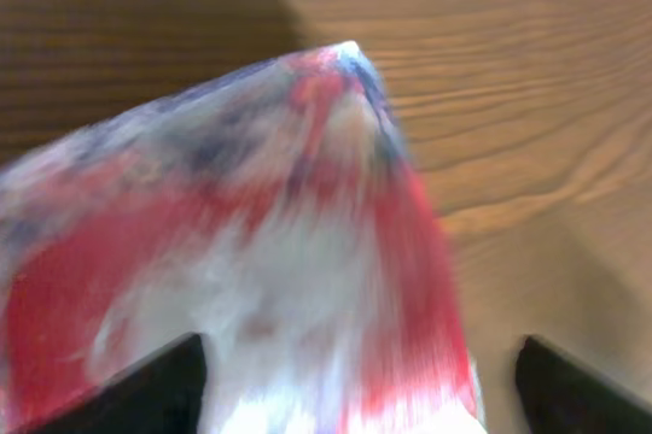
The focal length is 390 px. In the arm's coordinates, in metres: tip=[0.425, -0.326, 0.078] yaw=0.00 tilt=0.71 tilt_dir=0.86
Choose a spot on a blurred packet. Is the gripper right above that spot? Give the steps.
Blurred packet: at (248, 242)
Going straight down, the gripper lands at: (259, 305)
Offset right in the picture ≈ -0.006 m
Offset up in the picture ≈ 0.027 m
Picture right, in the arm's axes = (cos(yaw), sin(yaw)) = (cos(0.00), sin(0.00)) = (1.000, 0.000)
Picture up, in the arm's axes = (-sin(yaw), cos(yaw)) = (0.000, 1.000)
Move = offset right × picture right + offset up × picture up = -0.006 × (1.000, 0.000) + 0.027 × (0.000, 1.000) = (-0.006, 0.027) m
Target = tip + move = (0.425, -0.326) + (-0.006, 0.027) = (0.419, -0.299) m
Length of the move = √((-0.006)² + 0.027²) = 0.028 m
Lined up (within 0.02 m)? 0.028 ≥ 0.02, so no
